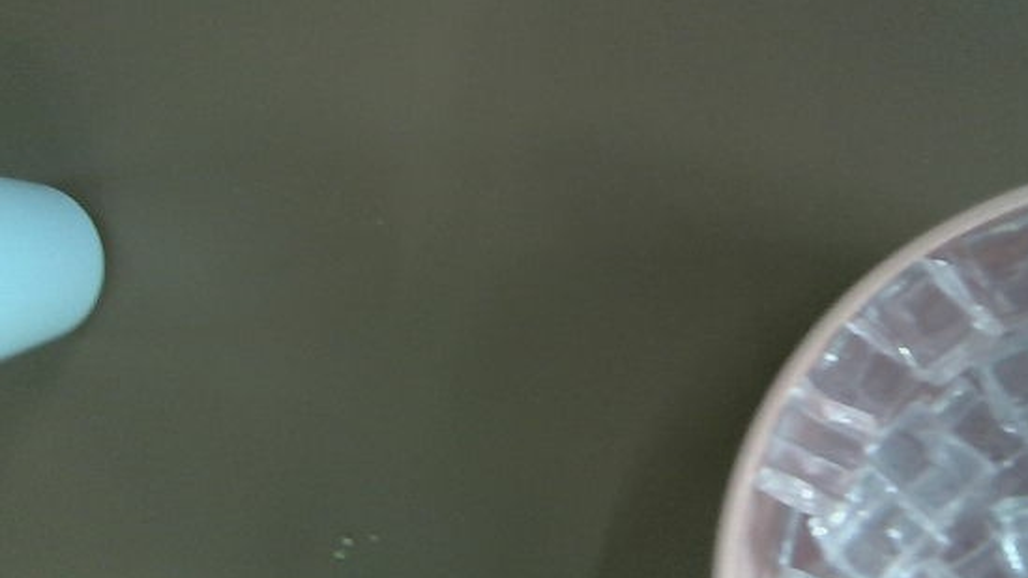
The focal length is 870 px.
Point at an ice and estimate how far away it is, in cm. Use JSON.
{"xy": [929, 330], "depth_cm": 22.2}
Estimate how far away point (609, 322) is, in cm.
29.2
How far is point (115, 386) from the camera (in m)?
0.324
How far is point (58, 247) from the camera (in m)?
0.298
